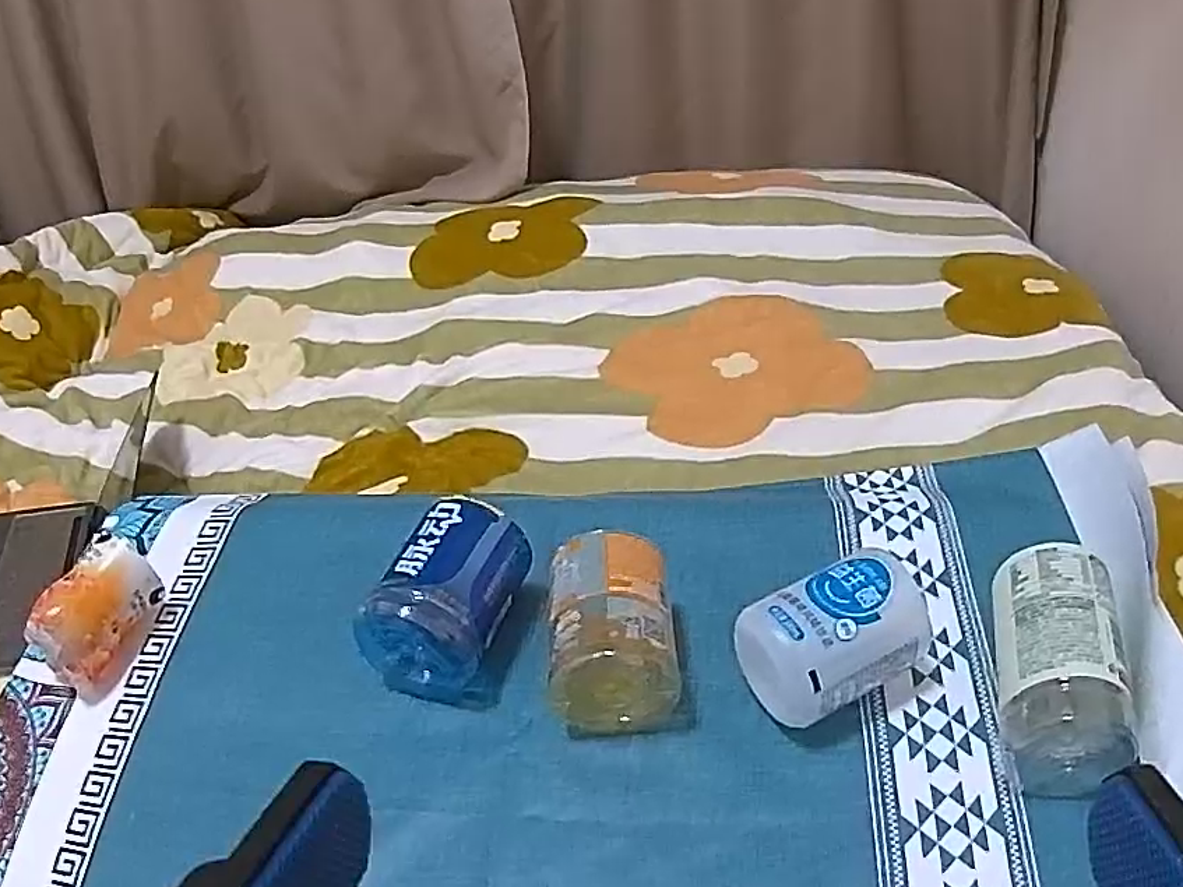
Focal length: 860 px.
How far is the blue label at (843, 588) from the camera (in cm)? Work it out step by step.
True size ≈ 3.8 cm
Edges: (805, 588), (890, 588)
Apparent size = 890 − 805 = 85 px
Distance = focal length × true size ÷ apparent size = 860 × 3.8 ÷ 85 = 38.4 cm
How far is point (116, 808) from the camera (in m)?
0.35
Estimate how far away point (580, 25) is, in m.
1.26
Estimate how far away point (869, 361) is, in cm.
92.4
